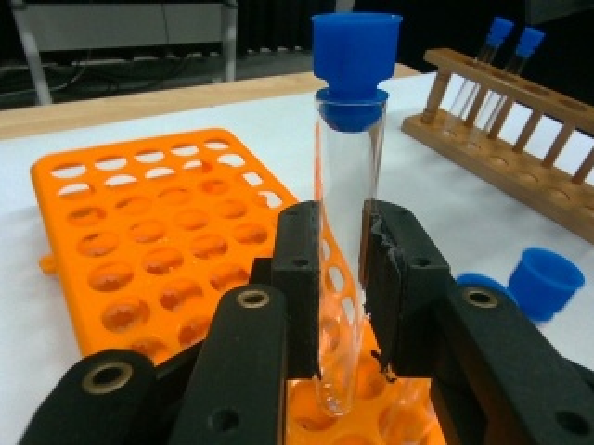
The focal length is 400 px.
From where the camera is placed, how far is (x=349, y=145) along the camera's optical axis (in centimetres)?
7.1

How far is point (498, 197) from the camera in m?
0.36

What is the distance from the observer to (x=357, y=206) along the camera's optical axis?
0.08 meters

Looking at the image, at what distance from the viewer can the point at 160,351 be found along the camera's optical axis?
0.15m

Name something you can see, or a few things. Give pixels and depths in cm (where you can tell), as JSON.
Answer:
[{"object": "wooden tube rack", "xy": [559, 147], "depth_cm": 36.8}, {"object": "clear test tube", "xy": [348, 230]}]

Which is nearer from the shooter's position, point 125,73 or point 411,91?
point 411,91

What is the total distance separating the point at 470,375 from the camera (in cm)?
6.0

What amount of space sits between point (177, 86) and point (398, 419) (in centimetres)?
200.5

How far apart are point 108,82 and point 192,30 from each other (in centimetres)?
48.8

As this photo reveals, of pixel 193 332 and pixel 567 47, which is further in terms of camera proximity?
pixel 567 47

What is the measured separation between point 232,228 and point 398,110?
0.34 m

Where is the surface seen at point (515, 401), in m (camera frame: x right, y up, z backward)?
(0.027, -0.022, -0.049)

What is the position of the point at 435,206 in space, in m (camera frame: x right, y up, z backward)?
(0.115, 0.013, -0.332)

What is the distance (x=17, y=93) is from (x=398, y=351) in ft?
6.75

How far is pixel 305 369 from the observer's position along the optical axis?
8.4 centimetres

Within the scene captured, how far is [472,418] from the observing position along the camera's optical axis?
2.58 inches

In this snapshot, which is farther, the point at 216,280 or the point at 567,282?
the point at 216,280

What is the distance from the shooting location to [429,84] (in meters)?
0.56
